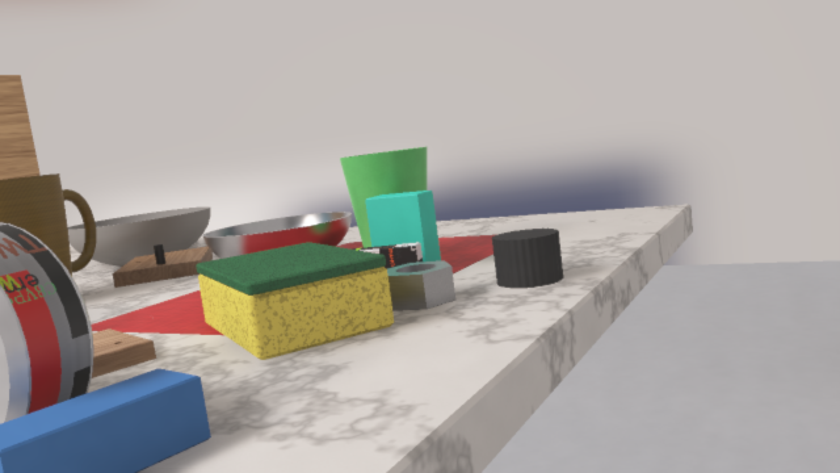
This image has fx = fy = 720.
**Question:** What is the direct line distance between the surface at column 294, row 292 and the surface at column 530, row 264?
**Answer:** approximately 14.9 centimeters

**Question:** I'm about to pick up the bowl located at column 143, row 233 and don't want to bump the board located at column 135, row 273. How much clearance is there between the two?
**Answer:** approximately 1.8 centimeters

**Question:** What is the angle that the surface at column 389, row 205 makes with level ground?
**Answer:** approximately 90 deg

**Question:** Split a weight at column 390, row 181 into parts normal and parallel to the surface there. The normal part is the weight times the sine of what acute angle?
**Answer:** approximately 7 deg

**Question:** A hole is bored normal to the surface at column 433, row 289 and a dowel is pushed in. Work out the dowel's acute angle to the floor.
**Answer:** approximately 0 deg

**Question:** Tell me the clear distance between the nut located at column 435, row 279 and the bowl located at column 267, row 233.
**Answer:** approximately 17.3 centimeters

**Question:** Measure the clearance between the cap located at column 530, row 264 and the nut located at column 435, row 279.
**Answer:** approximately 3.2 centimeters

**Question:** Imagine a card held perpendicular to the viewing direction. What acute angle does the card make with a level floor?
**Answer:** approximately 83 deg

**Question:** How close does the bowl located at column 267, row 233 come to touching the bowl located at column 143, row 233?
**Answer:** approximately 12.2 centimeters

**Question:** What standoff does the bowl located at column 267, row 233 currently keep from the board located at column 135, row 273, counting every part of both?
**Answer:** approximately 1.9 centimeters

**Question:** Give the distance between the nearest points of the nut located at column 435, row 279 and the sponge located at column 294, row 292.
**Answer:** approximately 1.4 centimeters

